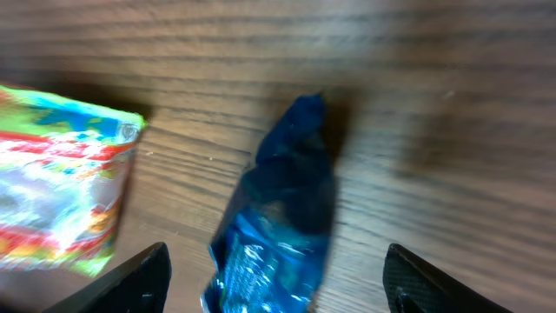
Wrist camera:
1. Which direction, right or left, would you tug the gummy bag @ [68, 138] to get it nearer the middle of the image?
right
2. Gust hitting the gummy bag @ [68, 138] on its centre-facing side: would it move left or right in the photo?
left
